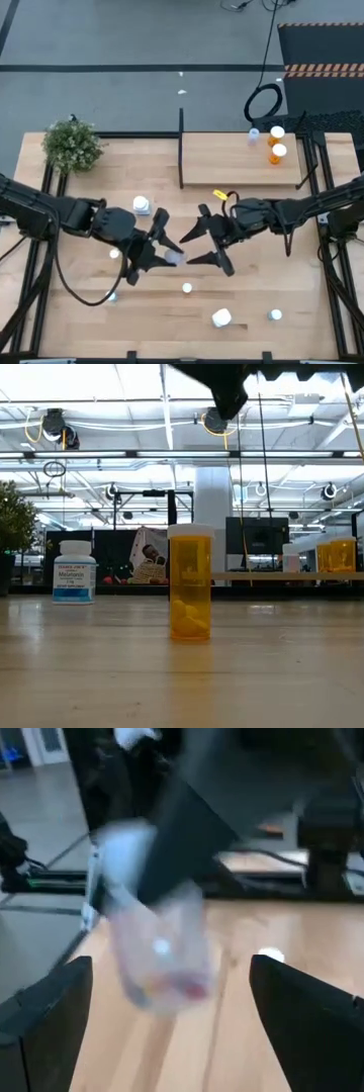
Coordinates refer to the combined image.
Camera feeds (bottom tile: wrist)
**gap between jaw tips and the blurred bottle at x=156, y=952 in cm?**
0.7

